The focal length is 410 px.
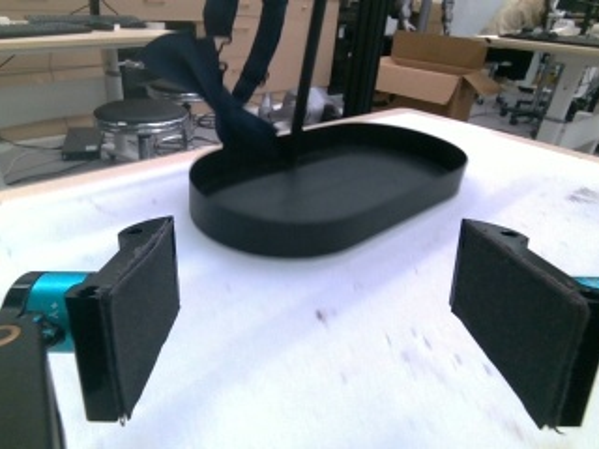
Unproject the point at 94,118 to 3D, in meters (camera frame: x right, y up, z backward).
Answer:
(-0.678, 0.350, -1.300)

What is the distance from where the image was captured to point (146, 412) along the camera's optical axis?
16.9 centimetres

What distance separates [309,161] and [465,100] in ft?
6.12

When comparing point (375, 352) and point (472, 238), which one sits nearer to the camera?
point (472, 238)

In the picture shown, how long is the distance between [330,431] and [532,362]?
113 millimetres

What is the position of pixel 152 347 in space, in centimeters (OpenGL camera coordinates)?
(-3.2, -2.6, -8.5)

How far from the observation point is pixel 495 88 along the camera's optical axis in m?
2.04

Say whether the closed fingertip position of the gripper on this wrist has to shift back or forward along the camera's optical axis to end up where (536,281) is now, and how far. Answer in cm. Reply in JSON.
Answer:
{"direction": "back", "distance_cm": 3.3}

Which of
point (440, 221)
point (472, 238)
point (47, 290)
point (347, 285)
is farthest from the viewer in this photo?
point (440, 221)

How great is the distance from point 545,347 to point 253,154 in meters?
0.34

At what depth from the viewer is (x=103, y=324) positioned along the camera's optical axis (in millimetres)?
67

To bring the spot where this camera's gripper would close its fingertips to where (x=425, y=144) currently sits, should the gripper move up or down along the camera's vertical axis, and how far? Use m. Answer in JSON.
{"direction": "up", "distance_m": 0.097}

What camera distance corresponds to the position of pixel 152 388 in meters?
0.18

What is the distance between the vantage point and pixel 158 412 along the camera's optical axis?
6.69 inches

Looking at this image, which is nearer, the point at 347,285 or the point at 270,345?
the point at 270,345

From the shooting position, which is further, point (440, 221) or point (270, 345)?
point (440, 221)

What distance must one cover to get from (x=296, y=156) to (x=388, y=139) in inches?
5.01

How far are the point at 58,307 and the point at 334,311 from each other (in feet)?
0.59

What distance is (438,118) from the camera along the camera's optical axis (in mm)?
677

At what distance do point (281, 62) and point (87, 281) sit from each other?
10.977 ft

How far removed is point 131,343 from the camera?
0.249ft

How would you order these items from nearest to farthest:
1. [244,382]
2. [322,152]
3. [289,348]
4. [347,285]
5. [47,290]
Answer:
[47,290]
[244,382]
[289,348]
[347,285]
[322,152]

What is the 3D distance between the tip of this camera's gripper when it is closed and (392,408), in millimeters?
111

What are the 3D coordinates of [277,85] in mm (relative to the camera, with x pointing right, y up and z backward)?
(-176, 1115, -3243)

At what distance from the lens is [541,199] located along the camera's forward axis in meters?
0.41

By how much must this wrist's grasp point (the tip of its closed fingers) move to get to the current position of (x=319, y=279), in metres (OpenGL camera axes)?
(0.010, -0.028, -0.150)

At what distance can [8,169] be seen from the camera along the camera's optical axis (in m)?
1.85
